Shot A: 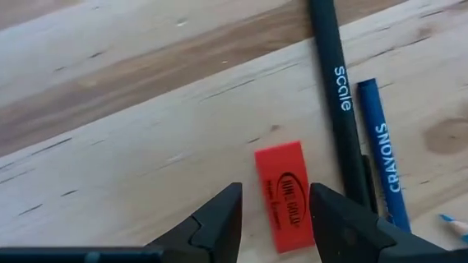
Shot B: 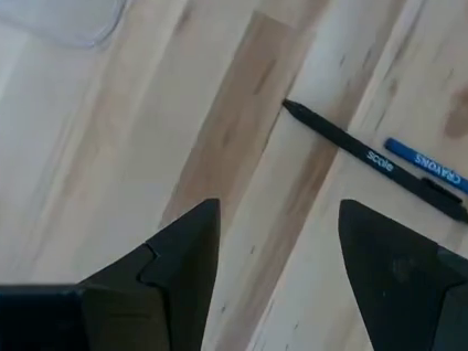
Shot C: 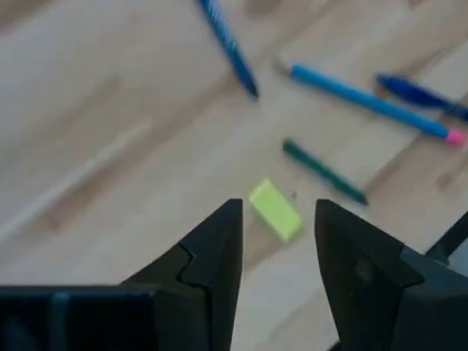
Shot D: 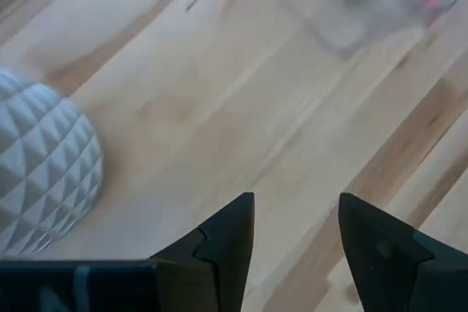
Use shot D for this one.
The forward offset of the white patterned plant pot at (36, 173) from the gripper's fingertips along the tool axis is 0.9 inches.
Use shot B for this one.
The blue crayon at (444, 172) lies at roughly 8.8 inches from the camera.
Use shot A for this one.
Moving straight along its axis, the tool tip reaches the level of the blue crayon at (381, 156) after 0.4 inches.
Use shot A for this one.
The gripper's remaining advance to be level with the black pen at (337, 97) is 0.6 inches.
